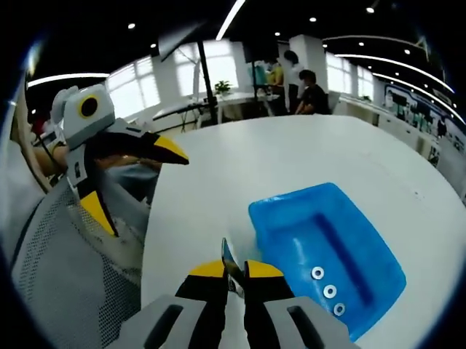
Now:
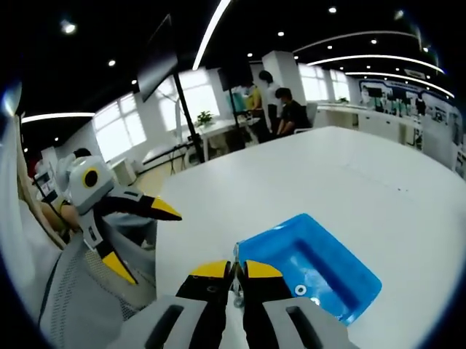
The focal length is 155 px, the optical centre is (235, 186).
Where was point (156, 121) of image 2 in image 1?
[172, 85]
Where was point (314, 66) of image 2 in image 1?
[342, 58]
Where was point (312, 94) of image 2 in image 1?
[336, 84]
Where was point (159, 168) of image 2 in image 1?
[170, 130]
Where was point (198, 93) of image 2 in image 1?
[219, 63]
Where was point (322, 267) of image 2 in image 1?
[343, 252]
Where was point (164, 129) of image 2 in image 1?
[180, 94]
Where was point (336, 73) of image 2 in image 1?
[363, 71]
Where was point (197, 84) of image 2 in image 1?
[219, 54]
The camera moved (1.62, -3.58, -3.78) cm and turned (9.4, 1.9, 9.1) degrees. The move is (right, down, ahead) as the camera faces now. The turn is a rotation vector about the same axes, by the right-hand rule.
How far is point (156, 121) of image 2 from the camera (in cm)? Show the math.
In image 1: (172, 85)
Lens distortion: too large to triangulate
Depth ≈ 327.8 cm
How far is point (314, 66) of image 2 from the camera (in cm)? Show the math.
In image 1: (342, 58)
Lens distortion: too large to triangulate
Depth ≈ 335.6 cm
